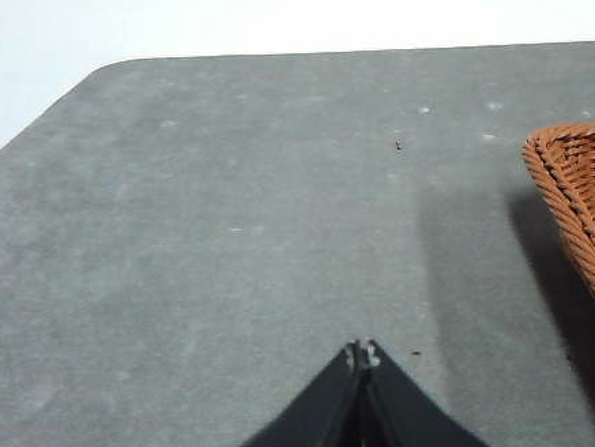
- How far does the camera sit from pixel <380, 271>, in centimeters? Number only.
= 35.9
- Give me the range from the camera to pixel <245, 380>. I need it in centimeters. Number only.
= 29.6
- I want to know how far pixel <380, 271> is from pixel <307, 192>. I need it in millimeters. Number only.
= 111
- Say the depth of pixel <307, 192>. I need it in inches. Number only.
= 17.7
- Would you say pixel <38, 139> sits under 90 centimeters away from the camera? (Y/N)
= Y.
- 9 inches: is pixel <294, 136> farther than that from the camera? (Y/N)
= Y.
